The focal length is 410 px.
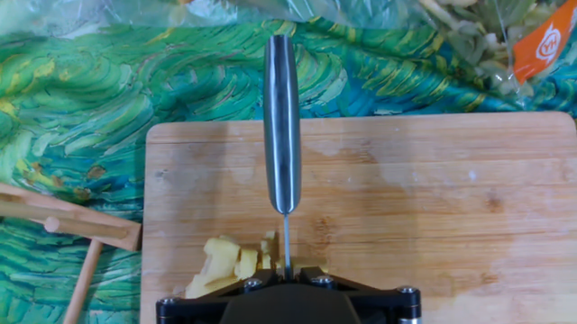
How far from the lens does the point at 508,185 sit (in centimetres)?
29.8

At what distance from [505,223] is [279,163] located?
0.205 m

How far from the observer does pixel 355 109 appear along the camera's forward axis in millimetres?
331

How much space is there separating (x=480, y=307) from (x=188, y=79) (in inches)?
10.97

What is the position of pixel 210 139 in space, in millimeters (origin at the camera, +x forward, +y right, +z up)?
(316, -63, 22)

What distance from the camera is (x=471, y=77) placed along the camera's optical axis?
0.323m

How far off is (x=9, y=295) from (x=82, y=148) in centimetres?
12.5

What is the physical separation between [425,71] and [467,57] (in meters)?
0.032

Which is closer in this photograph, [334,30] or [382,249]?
[382,249]

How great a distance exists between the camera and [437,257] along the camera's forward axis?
291 millimetres

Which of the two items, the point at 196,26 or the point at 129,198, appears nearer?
the point at 129,198

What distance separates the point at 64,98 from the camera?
336 millimetres

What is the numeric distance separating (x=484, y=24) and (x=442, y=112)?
0.224 feet

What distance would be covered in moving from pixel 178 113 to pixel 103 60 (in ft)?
0.267

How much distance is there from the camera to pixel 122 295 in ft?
1.006

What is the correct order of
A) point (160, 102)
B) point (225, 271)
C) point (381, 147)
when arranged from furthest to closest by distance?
point (160, 102) > point (381, 147) > point (225, 271)

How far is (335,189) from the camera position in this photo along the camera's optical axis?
0.997ft

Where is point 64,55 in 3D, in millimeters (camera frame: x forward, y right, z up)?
(345, -191, 95)

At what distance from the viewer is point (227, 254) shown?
11.36 inches

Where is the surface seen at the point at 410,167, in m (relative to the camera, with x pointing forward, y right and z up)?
(0.304, 0.089, 0.000)

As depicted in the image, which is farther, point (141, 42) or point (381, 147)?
point (141, 42)

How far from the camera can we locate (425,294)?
0.942 feet

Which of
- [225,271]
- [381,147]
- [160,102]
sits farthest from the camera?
[160,102]
